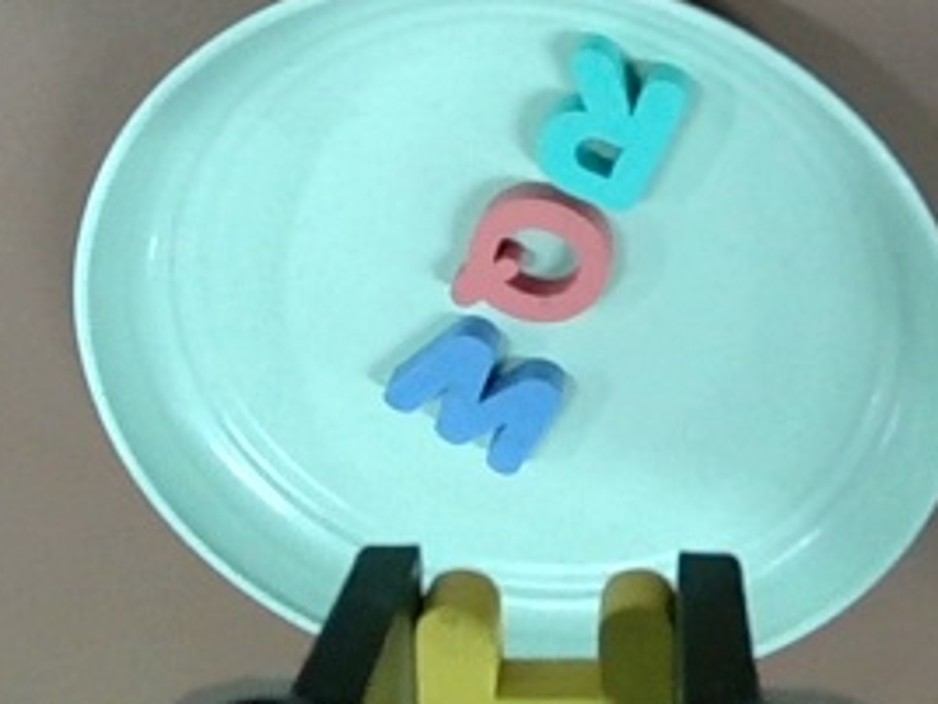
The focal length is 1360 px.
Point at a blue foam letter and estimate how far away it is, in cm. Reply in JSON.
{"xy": [491, 404], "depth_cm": 32.4}
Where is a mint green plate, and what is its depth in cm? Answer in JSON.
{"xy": [764, 411], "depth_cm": 32.8}
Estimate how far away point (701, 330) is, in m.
0.319
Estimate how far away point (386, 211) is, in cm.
31.0
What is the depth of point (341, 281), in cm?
32.0
